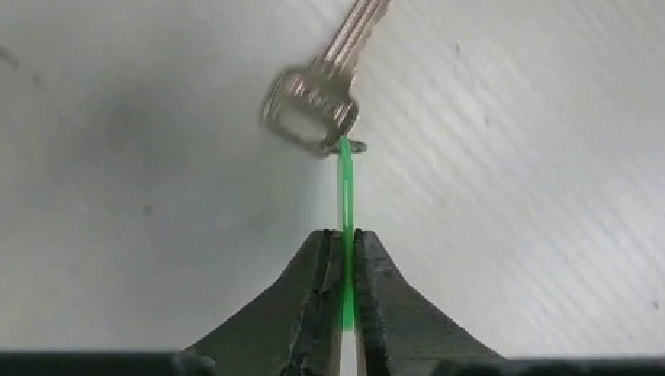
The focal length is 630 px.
Depth reading at the surface at (206, 151)?
A) 2 centimetres
B) 4 centimetres
C) 18 centimetres
D) 8 centimetres
=> C)
Work out how far the surface at (93, 267) is from the camera's viewpoint.
A) 18 centimetres
B) 30 centimetres
=> A)
the surface at (462, 128) vs the surface at (32, 25), which is further away
A) the surface at (32, 25)
B) the surface at (462, 128)
=> B)
Looking at this photo, what's the depth of the surface at (221, 221)?
A) 7 centimetres
B) 30 centimetres
C) 18 centimetres
D) 11 centimetres
=> C)
Find the real distance, not the image one, between the surface at (221, 221) and the surface at (202, 68).
A) 4 centimetres
B) 17 centimetres
C) 7 centimetres
D) 11 centimetres
=> A)
What's the distance from my viewpoint to the surface at (205, 298)?
A) 38 centimetres
B) 77 centimetres
C) 19 centimetres
D) 155 centimetres
=> C)
